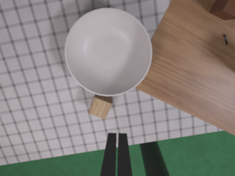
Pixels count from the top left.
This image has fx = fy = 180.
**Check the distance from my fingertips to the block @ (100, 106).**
Close to 30.2 centimetres.

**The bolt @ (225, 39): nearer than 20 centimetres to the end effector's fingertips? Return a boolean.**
false

